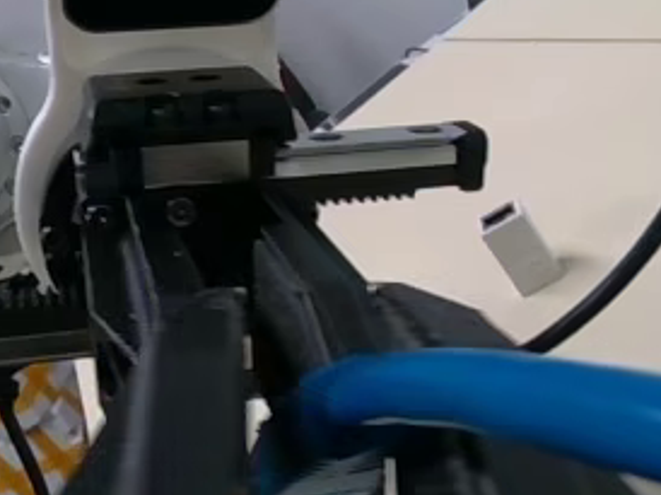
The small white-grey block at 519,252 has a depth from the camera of 0.40 m.
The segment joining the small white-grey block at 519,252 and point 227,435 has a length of 0.35 m.
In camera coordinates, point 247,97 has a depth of 0.15 m.
